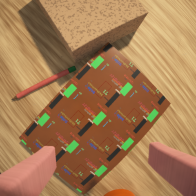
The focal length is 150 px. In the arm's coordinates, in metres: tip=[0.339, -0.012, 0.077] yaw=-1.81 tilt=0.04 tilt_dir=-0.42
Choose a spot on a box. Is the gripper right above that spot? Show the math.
Box: at (92, 22)
Spot straight below the gripper: (96, 131)
Error right in the picture ≈ -0.005 m
Error up in the picture ≈ 0.159 m
Picture right, in the arm's axes = (cos(yaw), sin(yaw)) = (cos(-1.81), sin(-1.81)) = (-0.237, -0.972)
Picture up, in the arm's axes = (-sin(yaw), cos(yaw)) = (0.972, -0.237)
Move = error right × picture right + error up × picture up = -0.005 × (-0.237, -0.972) + 0.159 × (0.972, -0.237) = (0.156, -0.033) m
Goal = tip + move = (0.339, -0.012) + (0.156, -0.033) = (0.495, -0.045) m
Length of the move = √(0.156² + (-0.033)²) = 0.159 m
Lined up (within 0.02 m)? 0.159 ≥ 0.02, so no
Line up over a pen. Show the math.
Pen: at (45, 82)
Spot straight below the gripper: (96, 131)
Error right in the picture ≈ -0.086 m
Error up in the picture ≈ 0.082 m
Picture right, in the arm's axes = (cos(yaw), sin(yaw)) = (cos(-1.81), sin(-1.81)) = (-0.237, -0.972)
Picture up, in the arm's axes = (-sin(yaw), cos(yaw)) = (0.972, -0.237)
Move = error right × picture right + error up × picture up = -0.086 × (-0.237, -0.972) + 0.082 × (0.972, -0.237) = (0.100, 0.064) m
Goal = tip + move = (0.339, -0.012) + (0.100, 0.064) = (0.439, 0.052) m
Length of the move = √(0.100² + 0.064²) = 0.119 m
Lined up to begin with (within 0.02 m)? 0.119 ≥ 0.02, so no
